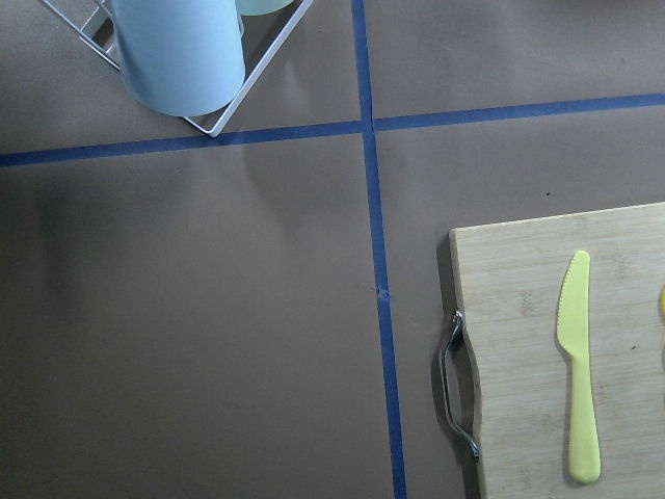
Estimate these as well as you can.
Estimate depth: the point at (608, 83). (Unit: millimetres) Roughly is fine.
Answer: 378 millimeters
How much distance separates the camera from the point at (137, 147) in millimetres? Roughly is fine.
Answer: 383 millimeters
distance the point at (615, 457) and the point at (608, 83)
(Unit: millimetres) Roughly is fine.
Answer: 286 millimeters
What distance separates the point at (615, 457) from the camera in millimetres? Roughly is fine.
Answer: 358 millimeters
